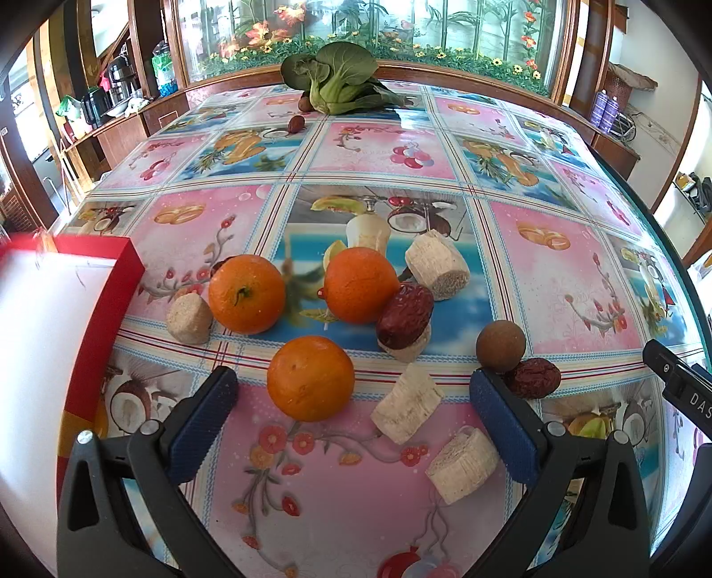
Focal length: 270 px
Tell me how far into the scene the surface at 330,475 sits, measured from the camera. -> 8.9 centimetres
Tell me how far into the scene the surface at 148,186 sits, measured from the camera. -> 21.8 centimetres
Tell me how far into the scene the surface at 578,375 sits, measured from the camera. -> 10.8 centimetres
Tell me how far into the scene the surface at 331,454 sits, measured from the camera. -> 9.4 centimetres
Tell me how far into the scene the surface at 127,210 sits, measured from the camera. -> 19.4 centimetres
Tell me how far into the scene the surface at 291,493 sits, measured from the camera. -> 8.3 centimetres
